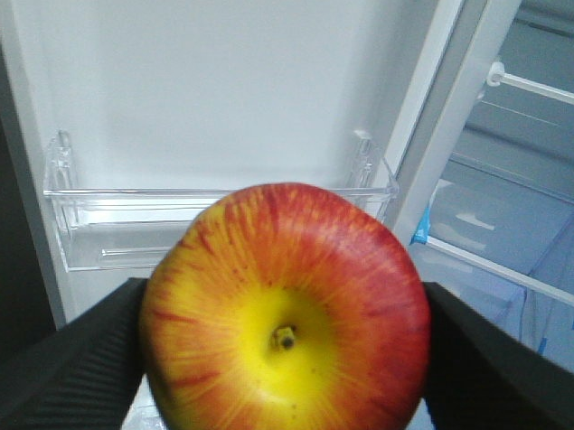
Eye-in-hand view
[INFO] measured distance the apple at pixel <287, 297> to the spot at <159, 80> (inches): 12.2
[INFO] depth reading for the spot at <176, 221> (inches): 16.4
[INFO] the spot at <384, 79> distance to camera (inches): 15.3
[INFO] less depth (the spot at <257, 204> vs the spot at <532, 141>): spot at <257, 204>
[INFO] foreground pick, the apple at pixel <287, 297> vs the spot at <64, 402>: spot at <64, 402>
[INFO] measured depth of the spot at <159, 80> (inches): 14.2
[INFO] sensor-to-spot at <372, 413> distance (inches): 3.6
